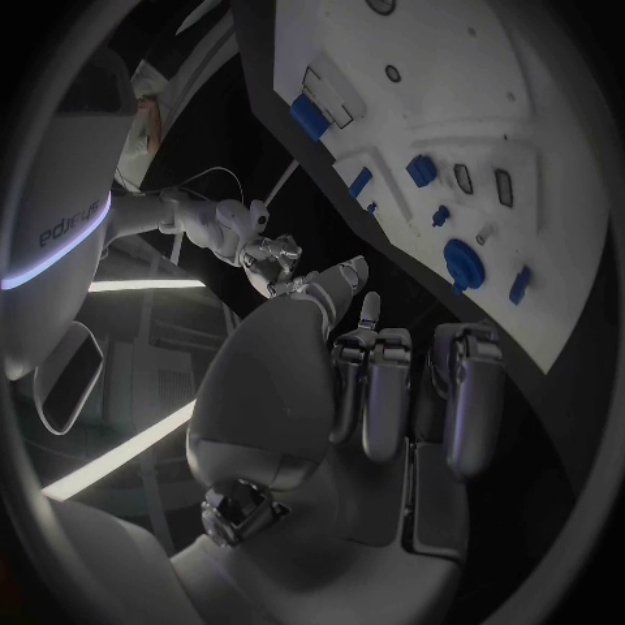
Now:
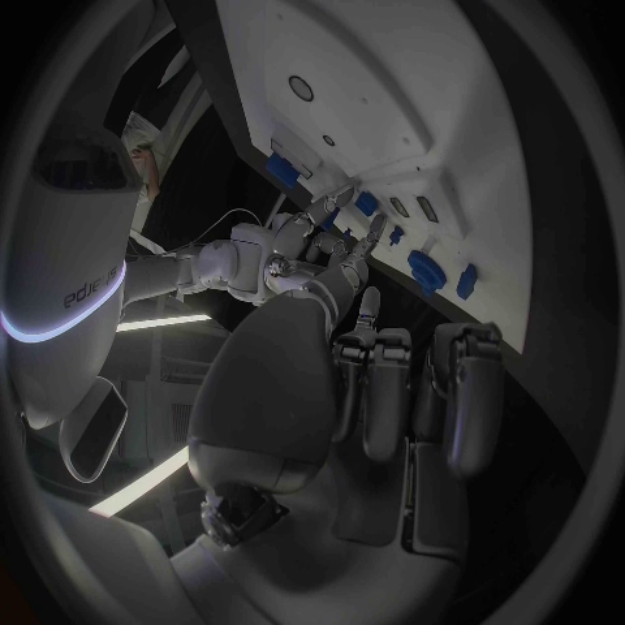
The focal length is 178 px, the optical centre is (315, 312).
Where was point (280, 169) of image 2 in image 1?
[306, 116]
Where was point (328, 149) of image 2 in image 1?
[387, 87]
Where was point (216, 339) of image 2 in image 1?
[210, 309]
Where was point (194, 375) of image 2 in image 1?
[184, 342]
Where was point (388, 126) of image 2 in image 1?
[494, 70]
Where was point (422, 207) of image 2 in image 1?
[498, 184]
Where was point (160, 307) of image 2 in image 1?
[154, 269]
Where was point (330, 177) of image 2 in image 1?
[368, 134]
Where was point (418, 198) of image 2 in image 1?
[497, 171]
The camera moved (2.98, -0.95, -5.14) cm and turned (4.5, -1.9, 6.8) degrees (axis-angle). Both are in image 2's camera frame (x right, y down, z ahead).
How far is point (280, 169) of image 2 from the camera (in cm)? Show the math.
In image 1: (306, 116)
Lens distortion: too large to triangulate
Depth ≈ 25.6 cm
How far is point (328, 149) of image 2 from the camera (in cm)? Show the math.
In image 1: (387, 87)
Lens distortion: too large to triangulate
Depth ≈ 15.0 cm
